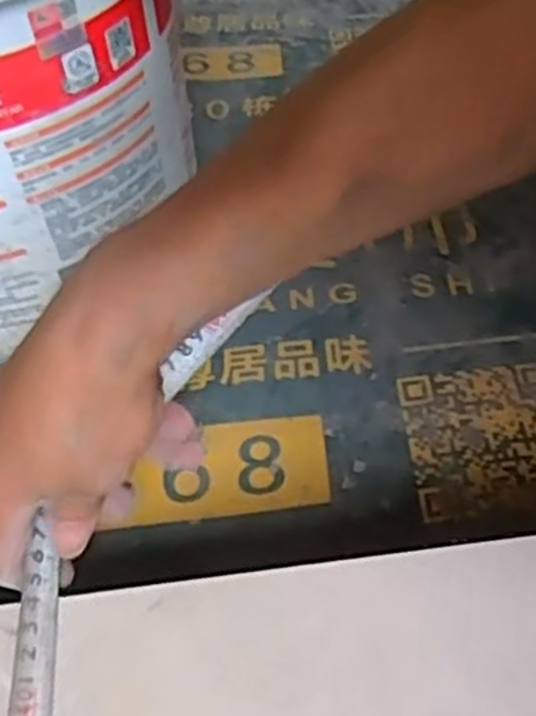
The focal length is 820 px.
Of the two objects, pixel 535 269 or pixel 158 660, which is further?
pixel 535 269

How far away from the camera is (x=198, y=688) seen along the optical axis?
1.249ft

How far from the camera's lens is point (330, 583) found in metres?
0.39

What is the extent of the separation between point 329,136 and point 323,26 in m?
0.68

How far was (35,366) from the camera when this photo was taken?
34.3 centimetres

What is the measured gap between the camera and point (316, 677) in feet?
1.22

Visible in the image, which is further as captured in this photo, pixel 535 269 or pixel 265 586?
pixel 535 269

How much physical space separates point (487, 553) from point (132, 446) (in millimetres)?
168

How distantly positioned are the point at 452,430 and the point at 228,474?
0.15m

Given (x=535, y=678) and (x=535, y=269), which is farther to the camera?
(x=535, y=269)

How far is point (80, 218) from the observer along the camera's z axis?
0.56 m

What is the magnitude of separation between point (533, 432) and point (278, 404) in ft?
0.59

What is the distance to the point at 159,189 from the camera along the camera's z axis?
23.61 inches

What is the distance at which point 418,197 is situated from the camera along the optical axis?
31.4 centimetres

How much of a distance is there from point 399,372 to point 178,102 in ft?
0.83

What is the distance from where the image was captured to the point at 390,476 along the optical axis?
1.829ft

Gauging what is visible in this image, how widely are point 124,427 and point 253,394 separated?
0.827 ft

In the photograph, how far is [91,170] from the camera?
0.53 meters

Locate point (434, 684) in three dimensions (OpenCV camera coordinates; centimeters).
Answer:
(7.3, 13.6, 36.5)

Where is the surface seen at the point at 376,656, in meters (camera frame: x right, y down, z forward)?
(0.049, 0.126, 0.371)

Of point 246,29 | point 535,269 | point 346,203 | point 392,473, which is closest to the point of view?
point 346,203

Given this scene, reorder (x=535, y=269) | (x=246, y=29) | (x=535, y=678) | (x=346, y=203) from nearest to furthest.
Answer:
1. (x=346, y=203)
2. (x=535, y=678)
3. (x=535, y=269)
4. (x=246, y=29)

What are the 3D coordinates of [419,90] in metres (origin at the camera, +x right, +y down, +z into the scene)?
(0.055, -0.098, 0.285)
